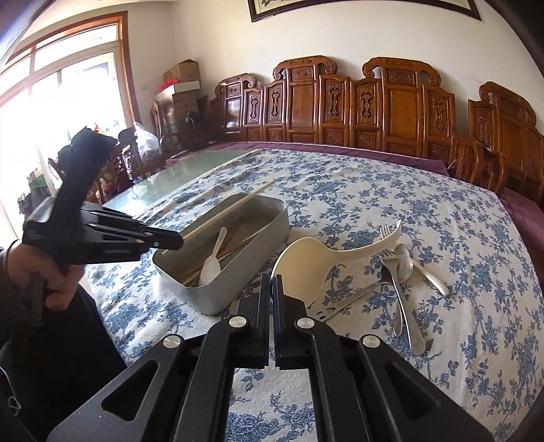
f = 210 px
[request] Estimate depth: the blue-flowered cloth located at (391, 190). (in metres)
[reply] 0.440 metres.
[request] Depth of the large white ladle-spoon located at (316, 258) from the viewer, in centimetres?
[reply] 15.8 centimetres.
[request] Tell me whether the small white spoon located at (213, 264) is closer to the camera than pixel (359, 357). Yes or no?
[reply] No.
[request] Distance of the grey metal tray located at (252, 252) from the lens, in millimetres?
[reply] 265 millimetres.
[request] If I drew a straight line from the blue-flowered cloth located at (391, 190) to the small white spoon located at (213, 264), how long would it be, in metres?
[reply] 0.428 metres.
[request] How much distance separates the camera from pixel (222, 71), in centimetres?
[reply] 158.1 centimetres.
